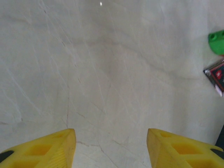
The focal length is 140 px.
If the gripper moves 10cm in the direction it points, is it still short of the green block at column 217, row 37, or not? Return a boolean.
true
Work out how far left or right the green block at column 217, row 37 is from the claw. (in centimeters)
right 16.5
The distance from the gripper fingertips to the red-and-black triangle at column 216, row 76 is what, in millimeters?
221
